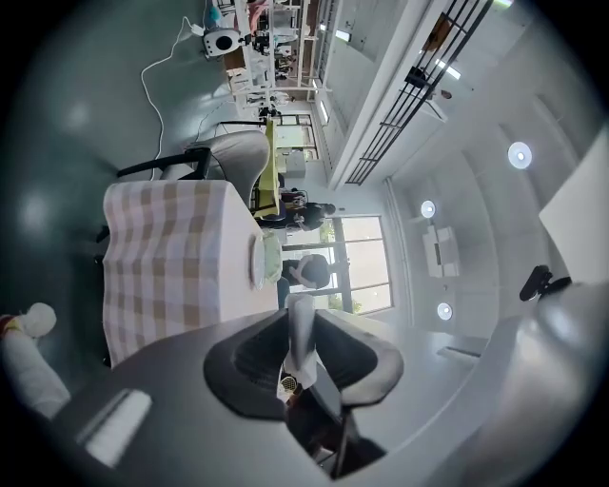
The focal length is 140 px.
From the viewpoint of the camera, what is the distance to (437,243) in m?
3.091

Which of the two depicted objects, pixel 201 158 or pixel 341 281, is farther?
pixel 341 281

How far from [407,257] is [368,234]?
1.478 metres

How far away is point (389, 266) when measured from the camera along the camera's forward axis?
429.6 centimetres

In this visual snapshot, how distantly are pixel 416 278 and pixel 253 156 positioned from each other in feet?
17.010

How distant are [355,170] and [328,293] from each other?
12.649ft

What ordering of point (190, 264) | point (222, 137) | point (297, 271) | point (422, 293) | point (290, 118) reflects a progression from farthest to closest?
point (290, 118)
point (422, 293)
point (297, 271)
point (222, 137)
point (190, 264)

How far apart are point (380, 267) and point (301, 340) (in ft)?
16.736

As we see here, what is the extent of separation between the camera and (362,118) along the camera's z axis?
2.233m

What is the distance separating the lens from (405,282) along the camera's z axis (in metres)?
3.935

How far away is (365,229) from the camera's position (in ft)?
15.346

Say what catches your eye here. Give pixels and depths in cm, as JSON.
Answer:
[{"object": "plate", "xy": [256, 259], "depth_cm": 36.1}]

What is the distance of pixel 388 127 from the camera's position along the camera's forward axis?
8.404ft

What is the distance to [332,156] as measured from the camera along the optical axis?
413.2cm

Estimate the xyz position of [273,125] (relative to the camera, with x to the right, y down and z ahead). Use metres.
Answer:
(-0.394, -1.407, 1.474)

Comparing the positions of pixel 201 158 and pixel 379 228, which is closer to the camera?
pixel 201 158

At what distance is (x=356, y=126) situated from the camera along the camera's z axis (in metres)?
2.444

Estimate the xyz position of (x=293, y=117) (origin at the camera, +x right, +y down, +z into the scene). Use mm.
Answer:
(-472, -4791, 4640)
